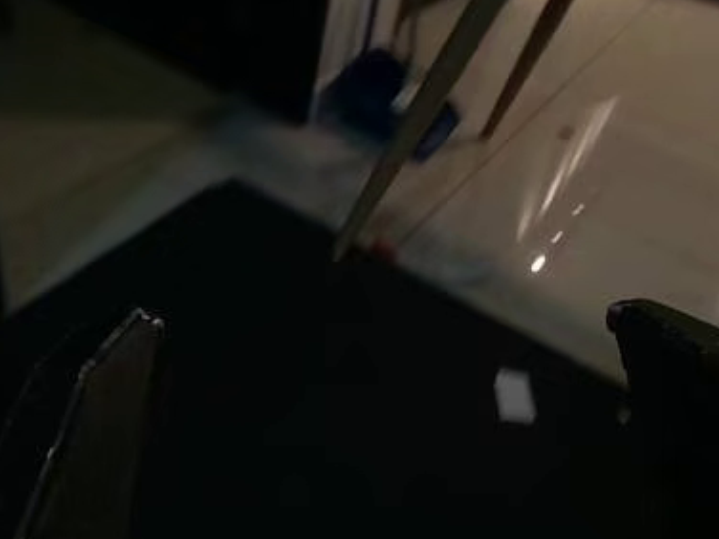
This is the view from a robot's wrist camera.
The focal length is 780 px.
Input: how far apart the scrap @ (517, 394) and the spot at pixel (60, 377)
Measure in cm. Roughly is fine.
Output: roughly 116 cm
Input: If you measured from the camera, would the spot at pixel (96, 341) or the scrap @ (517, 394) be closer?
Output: the spot at pixel (96, 341)
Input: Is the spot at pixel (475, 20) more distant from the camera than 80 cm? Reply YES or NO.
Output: YES
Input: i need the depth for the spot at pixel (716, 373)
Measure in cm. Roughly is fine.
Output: roughly 9 cm
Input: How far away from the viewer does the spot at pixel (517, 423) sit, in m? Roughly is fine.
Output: roughly 1.16 m
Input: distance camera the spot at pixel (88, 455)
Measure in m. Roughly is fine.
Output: roughly 0.09 m
